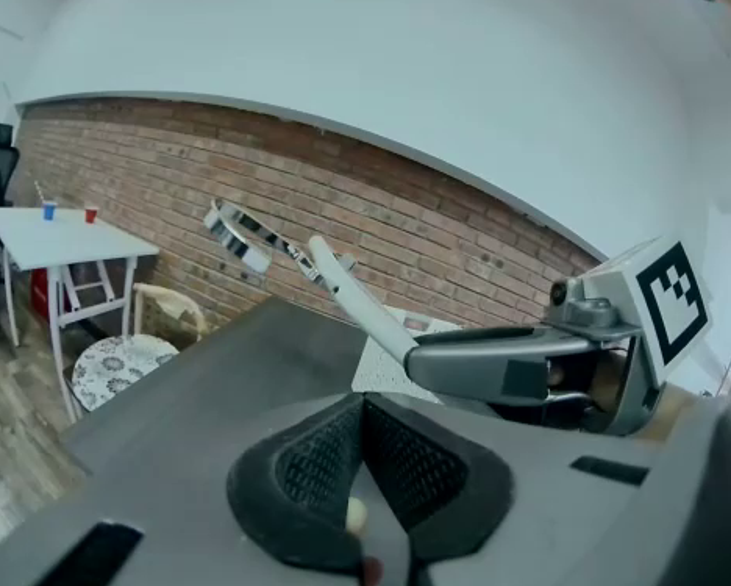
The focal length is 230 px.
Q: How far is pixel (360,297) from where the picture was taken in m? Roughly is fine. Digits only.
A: 0.15
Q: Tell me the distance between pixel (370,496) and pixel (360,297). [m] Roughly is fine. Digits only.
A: 0.33
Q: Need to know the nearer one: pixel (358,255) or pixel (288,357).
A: pixel (288,357)
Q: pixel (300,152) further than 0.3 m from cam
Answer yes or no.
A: Yes
